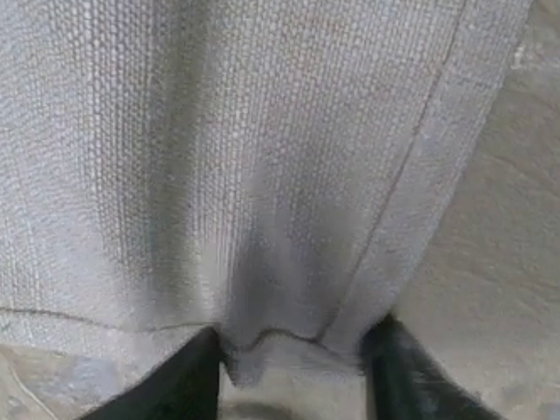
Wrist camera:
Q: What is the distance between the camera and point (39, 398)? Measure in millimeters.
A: 166 mm
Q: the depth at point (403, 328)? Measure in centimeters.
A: 14.4 cm
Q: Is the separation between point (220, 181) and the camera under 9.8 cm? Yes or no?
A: No
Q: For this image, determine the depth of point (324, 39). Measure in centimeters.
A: 11.0 cm
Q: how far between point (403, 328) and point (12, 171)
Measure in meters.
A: 0.078 m
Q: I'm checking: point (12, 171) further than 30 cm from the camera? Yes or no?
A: No
